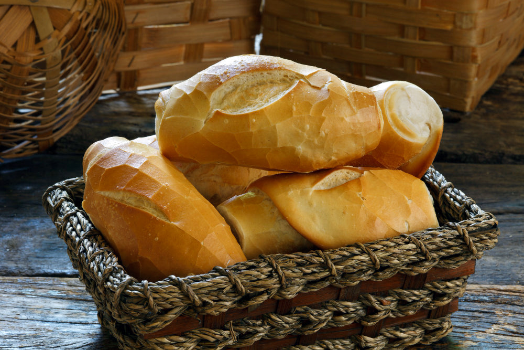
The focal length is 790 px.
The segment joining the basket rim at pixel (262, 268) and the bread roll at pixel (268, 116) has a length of 92 millimeters.
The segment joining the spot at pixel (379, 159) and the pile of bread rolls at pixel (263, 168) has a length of 88 millimeters.
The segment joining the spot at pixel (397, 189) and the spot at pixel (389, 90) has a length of 70 millimeters.
